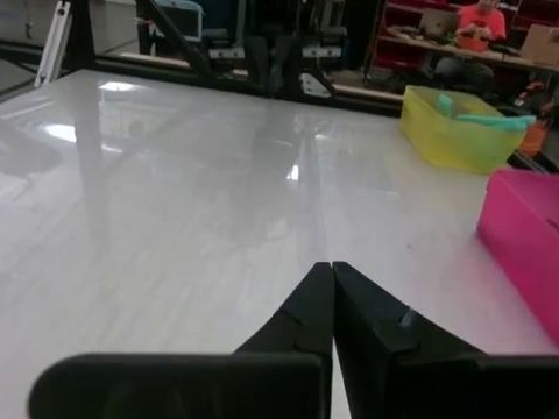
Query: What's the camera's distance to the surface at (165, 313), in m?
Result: 0.248 m
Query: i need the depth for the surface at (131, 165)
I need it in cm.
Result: 40.8 cm
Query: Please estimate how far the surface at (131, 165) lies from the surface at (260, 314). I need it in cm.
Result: 24.0 cm
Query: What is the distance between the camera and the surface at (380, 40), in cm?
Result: 419.2 cm
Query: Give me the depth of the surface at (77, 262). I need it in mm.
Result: 277 mm
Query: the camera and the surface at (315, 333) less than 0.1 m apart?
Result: Yes
